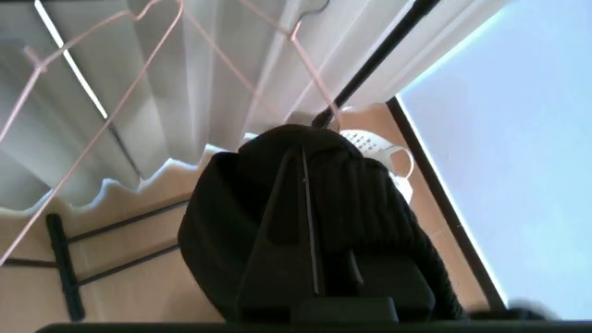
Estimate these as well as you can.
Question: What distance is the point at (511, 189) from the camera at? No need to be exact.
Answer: 132 cm

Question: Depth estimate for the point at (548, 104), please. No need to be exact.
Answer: 112 cm

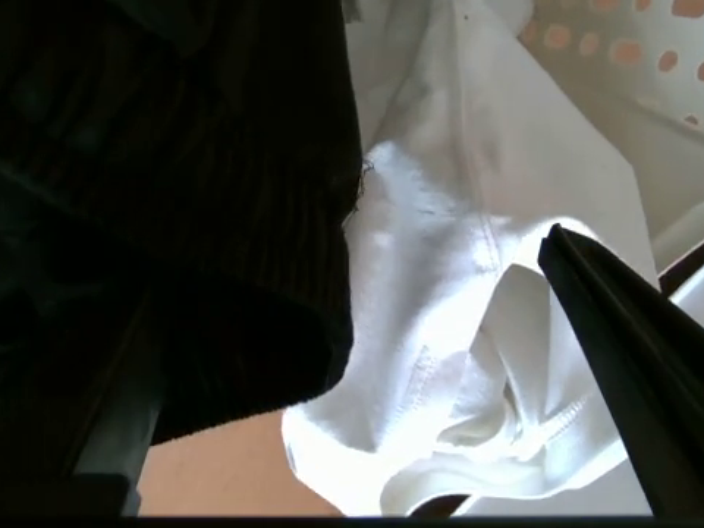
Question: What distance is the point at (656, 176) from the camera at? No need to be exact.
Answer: 30 cm

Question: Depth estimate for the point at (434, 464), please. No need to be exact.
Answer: 25 cm

